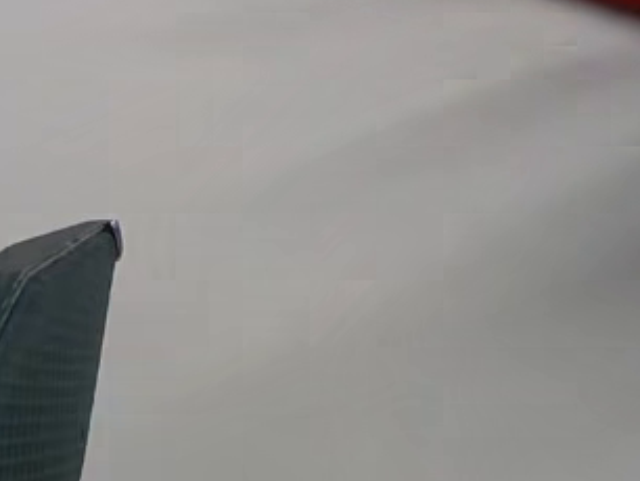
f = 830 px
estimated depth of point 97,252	94 mm
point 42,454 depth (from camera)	75 mm
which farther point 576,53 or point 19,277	point 576,53
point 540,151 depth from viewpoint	255 mm
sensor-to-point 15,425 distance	69 mm
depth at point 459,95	272 mm
